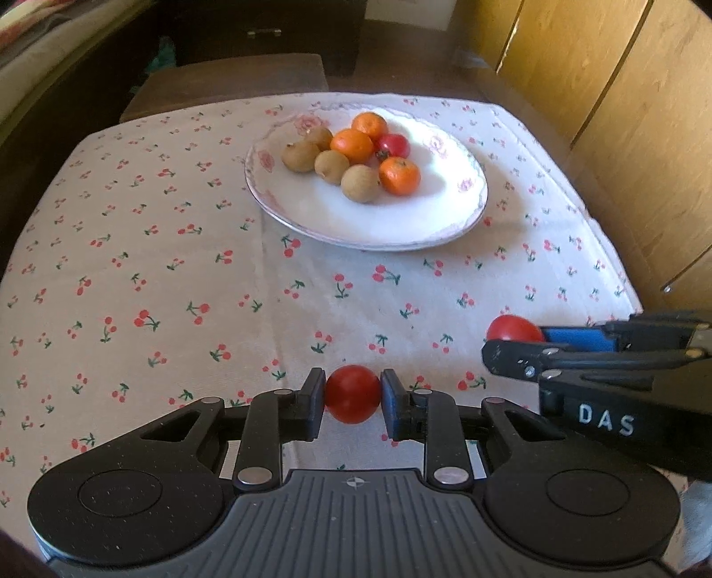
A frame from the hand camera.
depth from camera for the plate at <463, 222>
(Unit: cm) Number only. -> 21.1
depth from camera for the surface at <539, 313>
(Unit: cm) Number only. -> 22.3
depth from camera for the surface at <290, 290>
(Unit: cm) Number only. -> 20.9
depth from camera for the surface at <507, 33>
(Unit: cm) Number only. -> 71.9
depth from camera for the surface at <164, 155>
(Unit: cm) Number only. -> 26.8
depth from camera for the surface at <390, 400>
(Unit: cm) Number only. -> 11.4
